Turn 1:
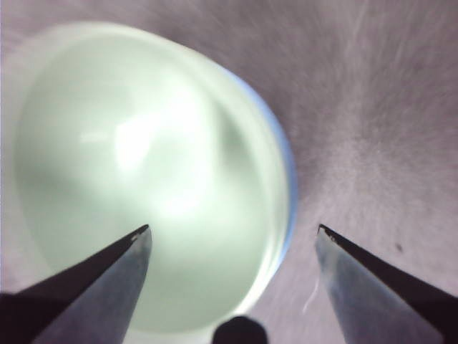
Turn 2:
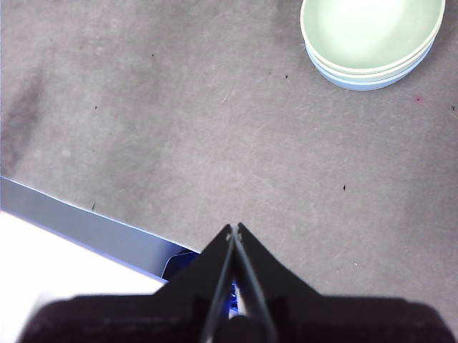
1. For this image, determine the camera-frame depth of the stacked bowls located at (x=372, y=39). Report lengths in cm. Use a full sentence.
The stacked bowls located at (x=372, y=39) are at a depth of 39.0 cm.
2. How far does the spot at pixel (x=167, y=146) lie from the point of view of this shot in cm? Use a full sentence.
From the lens, the spot at pixel (x=167, y=146) is about 45.3 cm away.
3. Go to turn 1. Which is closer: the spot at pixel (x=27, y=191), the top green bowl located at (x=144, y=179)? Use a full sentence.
Between the spot at pixel (x=27, y=191) and the top green bowl located at (x=144, y=179), the one closer to the camera is the spot at pixel (x=27, y=191).
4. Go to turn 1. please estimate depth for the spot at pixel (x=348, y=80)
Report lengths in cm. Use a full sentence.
The spot at pixel (x=348, y=80) lies at roughly 17.4 cm from the camera.
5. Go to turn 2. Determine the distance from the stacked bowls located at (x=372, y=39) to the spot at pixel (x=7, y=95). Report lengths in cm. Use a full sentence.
The 3D distance between the stacked bowls located at (x=372, y=39) and the spot at pixel (x=7, y=95) comes to 59.2 cm.
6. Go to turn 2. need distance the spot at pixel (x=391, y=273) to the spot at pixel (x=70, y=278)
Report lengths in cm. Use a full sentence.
The actual distance between the spot at pixel (x=391, y=273) and the spot at pixel (x=70, y=278) is close to 41.5 cm.
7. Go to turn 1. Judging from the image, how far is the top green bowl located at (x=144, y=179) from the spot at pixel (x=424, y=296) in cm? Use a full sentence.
The real-world distance between the top green bowl located at (x=144, y=179) and the spot at pixel (x=424, y=296) is approximately 16.0 cm.
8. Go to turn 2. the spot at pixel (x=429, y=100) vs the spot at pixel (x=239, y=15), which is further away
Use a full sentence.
Out of the spot at pixel (x=429, y=100) and the spot at pixel (x=239, y=15), the one further from the camera is the spot at pixel (x=239, y=15).
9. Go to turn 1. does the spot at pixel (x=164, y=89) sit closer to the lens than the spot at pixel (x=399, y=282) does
no
